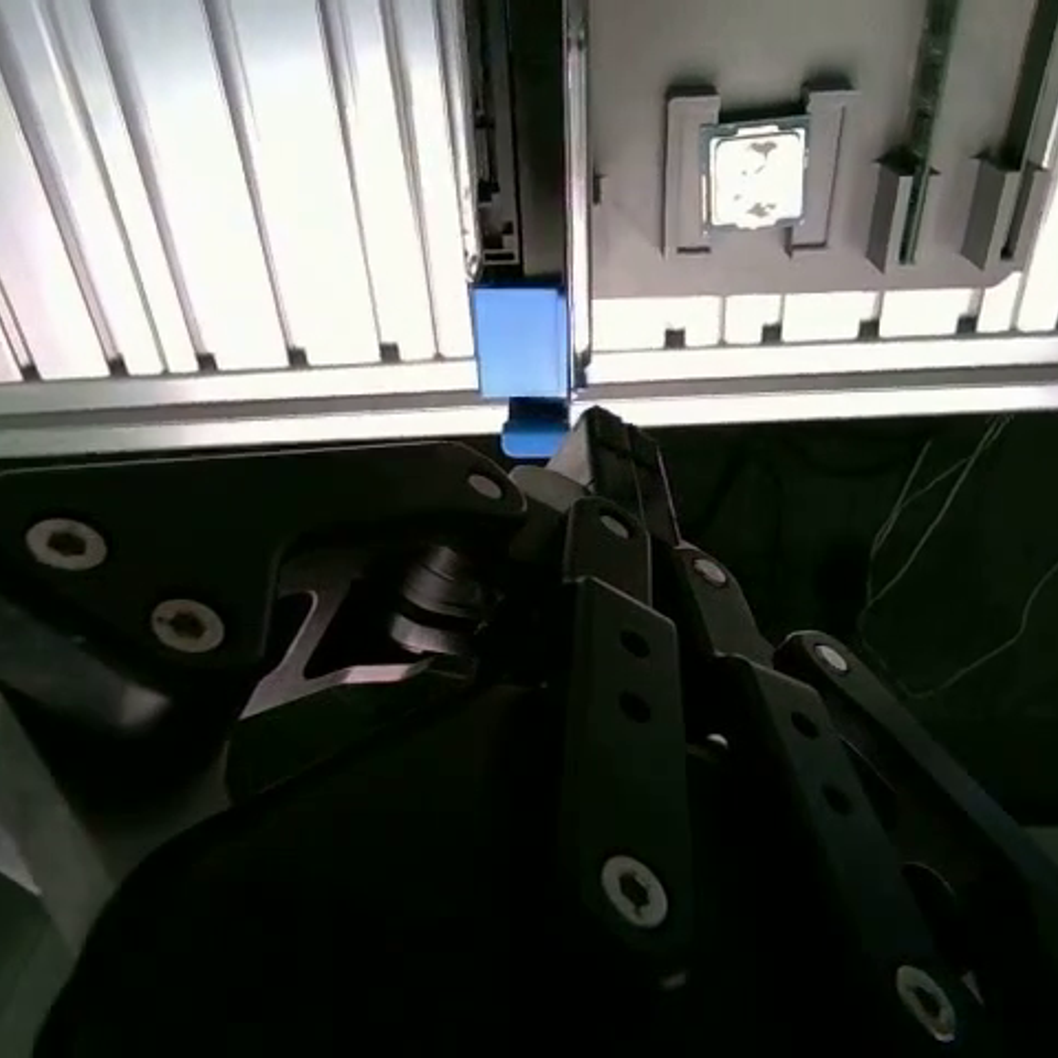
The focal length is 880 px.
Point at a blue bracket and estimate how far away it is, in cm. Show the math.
Position in the image: (523, 320)
Endpoints: (480, 375), (570, 368)
Size in the image = √((570 − 480)² + (375 − 368)²) = 90 px
Real size ≈ 2.1 cm
Depth = focal length × real size / size in the image = 880 × 2.1 / 90 = 20.5 cm
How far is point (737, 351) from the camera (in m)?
0.365
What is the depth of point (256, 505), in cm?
9.1
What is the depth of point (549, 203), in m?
0.183
